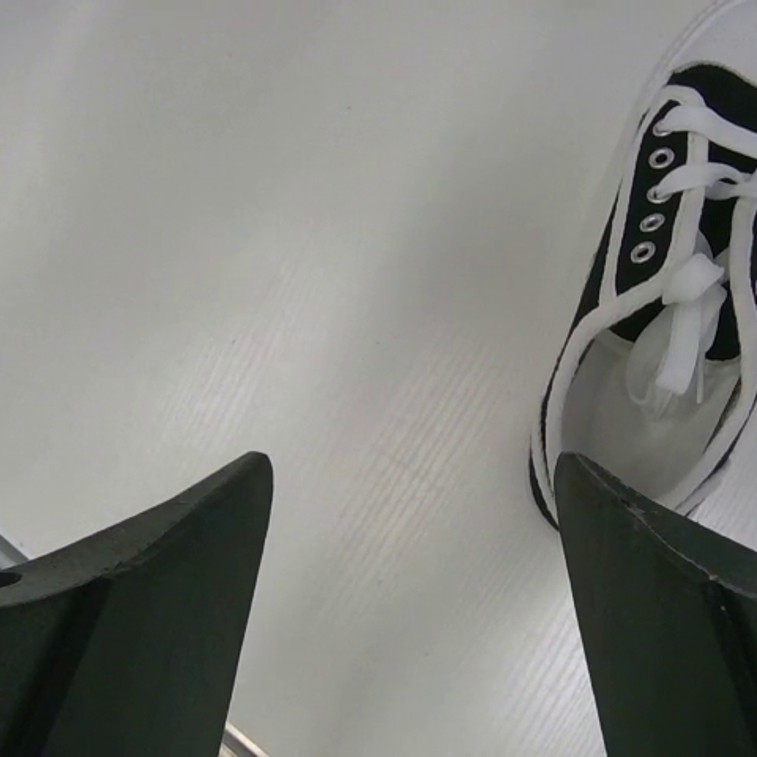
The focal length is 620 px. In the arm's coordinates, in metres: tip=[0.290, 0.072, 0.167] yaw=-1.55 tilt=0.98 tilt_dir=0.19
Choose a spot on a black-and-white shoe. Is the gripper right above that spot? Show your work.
Black-and-white shoe: at (740, 153)
Going straight down, the gripper lands at: (490, 452)
Error right in the image ≈ 0.100 m
Error up in the image ≈ 0.112 m
Image right, in the arm's axes = (cos(yaw), sin(yaw)) = (cos(-1.55), sin(-1.55)) = (0.021, -1.000)
Image up, in the arm's axes = (-sin(yaw), cos(yaw)) = (1.000, 0.021)
Move = error right * image right + error up * image up = 0.100 * (0.021, -1.000) + 0.112 * (1.000, 0.021) = (0.114, -0.098) m
Target = tip + move = (0.290, 0.072) + (0.114, -0.098) = (0.404, -0.026) m
Length of the move = sqrt(0.114^2 + (-0.098)^2) = 0.150 m
Lined up (within 0.02 m)? 0.150 >= 0.02, so no
